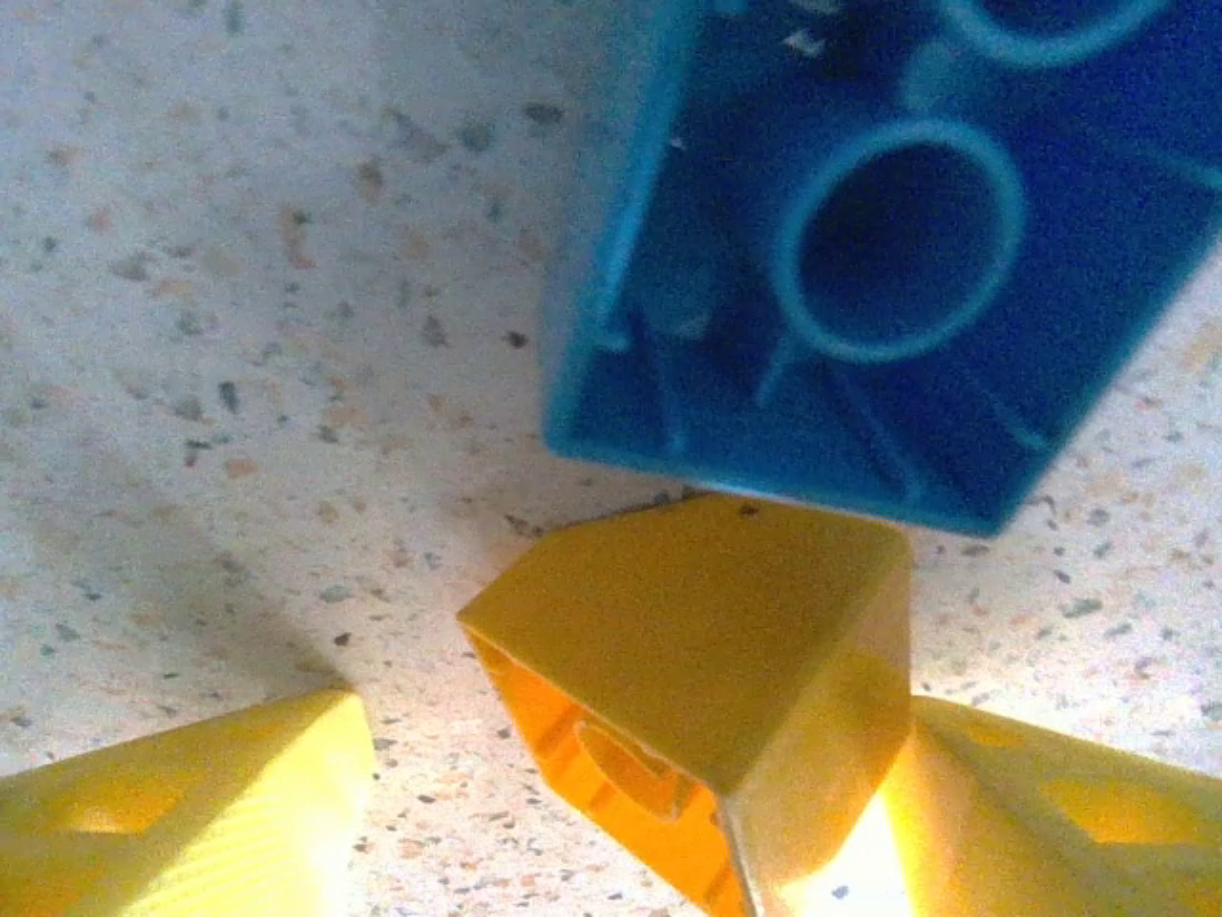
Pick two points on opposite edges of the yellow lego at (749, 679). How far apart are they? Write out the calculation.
True span ≈ 4.4 cm
Endpoints: (564, 531), (878, 782)
Apparent span = √((878 − 564)² + (782 − 531)²) = 402 px
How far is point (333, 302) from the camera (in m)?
0.061
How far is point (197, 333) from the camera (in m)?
0.061
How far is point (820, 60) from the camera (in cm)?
5.1
